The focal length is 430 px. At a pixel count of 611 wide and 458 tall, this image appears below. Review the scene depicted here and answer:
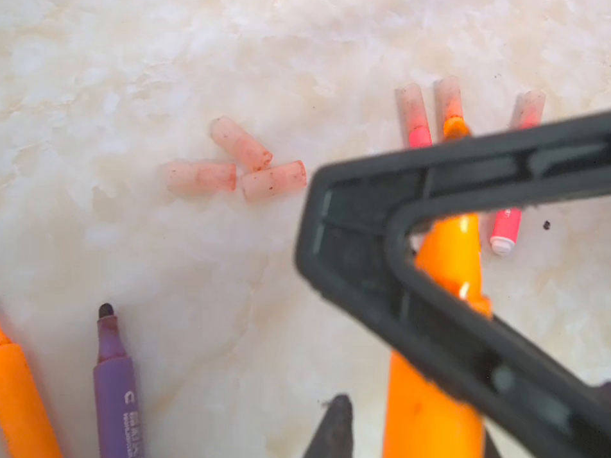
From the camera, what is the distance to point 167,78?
0.29 metres

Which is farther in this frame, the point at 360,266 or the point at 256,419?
the point at 256,419

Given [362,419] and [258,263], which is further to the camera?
[258,263]

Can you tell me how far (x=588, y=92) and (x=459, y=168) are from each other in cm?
35.9

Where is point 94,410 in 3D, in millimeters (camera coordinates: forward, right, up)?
(225, -88, -72)

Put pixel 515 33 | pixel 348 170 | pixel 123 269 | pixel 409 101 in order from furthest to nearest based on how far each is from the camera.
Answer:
pixel 515 33
pixel 409 101
pixel 123 269
pixel 348 170

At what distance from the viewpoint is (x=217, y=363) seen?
23.4cm

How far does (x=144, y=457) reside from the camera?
219 mm

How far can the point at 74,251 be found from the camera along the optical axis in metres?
0.25

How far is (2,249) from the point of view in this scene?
0.25 meters

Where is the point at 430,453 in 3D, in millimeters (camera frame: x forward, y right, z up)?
(64, 19, -30)

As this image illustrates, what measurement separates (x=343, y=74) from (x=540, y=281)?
0.19 meters

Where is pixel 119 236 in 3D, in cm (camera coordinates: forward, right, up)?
(25.5, -9.3, -0.1)

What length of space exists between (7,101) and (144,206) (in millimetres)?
99

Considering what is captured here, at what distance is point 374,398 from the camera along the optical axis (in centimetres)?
23.0

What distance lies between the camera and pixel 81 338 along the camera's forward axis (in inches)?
9.29

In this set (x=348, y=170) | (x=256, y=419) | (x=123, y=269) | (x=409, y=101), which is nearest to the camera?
(x=348, y=170)

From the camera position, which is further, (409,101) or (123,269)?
(409,101)

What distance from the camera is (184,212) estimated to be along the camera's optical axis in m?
0.26

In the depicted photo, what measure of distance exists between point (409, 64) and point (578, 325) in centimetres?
20.9

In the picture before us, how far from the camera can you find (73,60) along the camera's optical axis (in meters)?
0.29

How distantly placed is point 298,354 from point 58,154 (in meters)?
0.17

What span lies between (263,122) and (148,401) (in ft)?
0.51
